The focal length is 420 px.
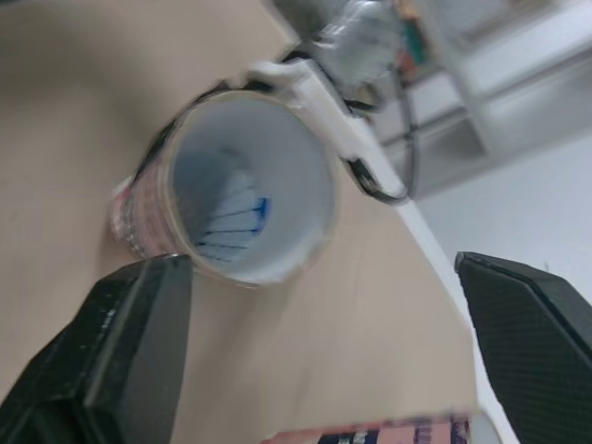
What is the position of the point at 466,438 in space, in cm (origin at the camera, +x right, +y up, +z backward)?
(8.6, -10.9, -21.1)

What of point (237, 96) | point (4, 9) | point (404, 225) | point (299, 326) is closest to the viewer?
point (237, 96)

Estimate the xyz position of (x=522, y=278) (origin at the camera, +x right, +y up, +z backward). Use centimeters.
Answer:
(4.1, -1.0, -7.7)

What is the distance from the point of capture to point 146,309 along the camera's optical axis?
6.8cm

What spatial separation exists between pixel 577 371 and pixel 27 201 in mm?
232

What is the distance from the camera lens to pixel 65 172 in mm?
229

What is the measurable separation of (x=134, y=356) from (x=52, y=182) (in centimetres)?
19.8

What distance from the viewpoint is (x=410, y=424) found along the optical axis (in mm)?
237

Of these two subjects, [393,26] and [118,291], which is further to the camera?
[393,26]

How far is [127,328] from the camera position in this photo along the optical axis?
0.205 ft

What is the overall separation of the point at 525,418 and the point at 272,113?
150 millimetres

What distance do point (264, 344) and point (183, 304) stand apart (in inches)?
9.35

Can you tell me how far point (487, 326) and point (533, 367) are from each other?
0.65 inches

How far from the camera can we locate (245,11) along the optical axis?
484mm

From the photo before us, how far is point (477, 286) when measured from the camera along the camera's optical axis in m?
0.092

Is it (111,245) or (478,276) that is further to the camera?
(111,245)

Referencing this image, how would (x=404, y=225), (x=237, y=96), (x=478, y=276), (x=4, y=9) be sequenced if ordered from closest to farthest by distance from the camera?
(x=478, y=276) < (x=237, y=96) < (x=4, y=9) < (x=404, y=225)

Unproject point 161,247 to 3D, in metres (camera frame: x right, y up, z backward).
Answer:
(-0.057, -0.011, -0.176)

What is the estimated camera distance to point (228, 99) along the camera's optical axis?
0.176 metres

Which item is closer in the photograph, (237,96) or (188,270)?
(188,270)

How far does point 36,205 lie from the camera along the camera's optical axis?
0.210 m

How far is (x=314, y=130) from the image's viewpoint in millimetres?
192

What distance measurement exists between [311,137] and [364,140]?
5.8 centimetres
